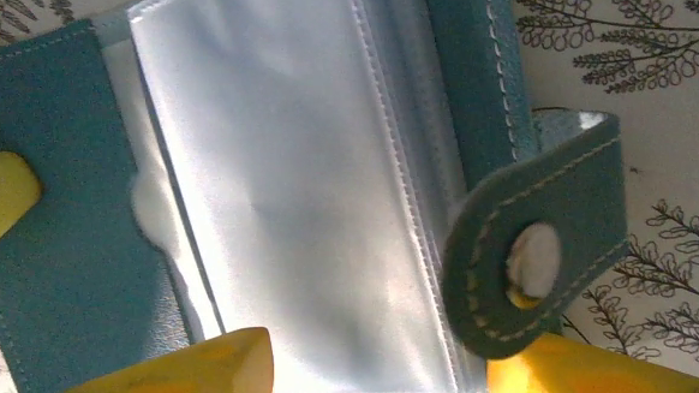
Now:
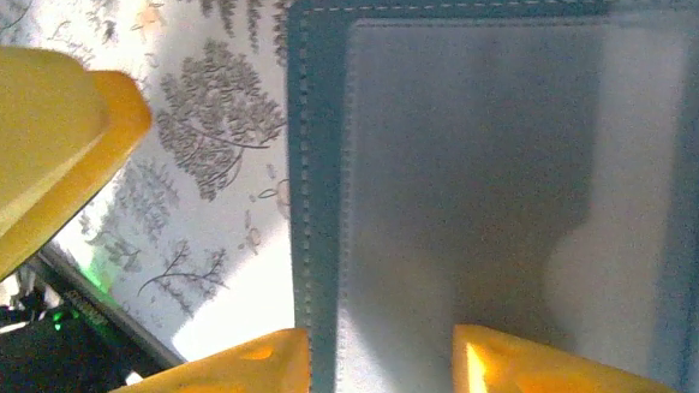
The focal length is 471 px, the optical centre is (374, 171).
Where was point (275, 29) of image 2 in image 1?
out of view
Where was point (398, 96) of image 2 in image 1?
out of view
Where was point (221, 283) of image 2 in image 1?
out of view
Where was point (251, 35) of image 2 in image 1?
out of view
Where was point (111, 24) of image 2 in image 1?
out of view
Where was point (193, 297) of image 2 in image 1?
out of view
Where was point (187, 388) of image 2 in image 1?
on the gripper
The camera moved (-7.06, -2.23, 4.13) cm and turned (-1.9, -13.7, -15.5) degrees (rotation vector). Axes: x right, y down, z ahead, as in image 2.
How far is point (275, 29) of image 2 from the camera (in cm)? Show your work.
Same point in image 1: out of view, so can't triangulate
Estimated depth ≈ 14.1 cm
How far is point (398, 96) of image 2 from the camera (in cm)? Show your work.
Same point in image 1: out of view, so can't triangulate
Estimated depth ≈ 9.3 cm
